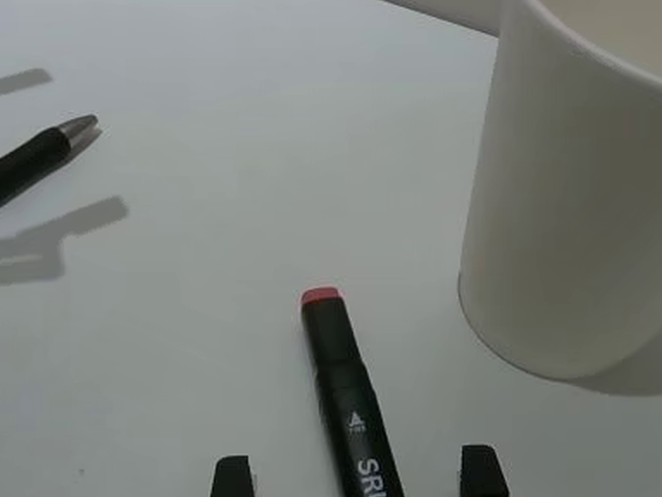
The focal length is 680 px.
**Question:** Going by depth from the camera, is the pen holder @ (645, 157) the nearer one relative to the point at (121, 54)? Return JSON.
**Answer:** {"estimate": true}

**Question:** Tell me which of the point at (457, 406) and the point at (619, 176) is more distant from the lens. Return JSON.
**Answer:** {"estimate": "point at (457, 406)"}

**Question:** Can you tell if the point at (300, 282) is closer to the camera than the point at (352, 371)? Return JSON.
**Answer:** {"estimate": false}

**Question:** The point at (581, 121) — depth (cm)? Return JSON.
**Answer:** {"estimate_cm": 13.1}

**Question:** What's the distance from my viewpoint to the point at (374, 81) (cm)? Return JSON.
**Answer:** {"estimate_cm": 30.9}

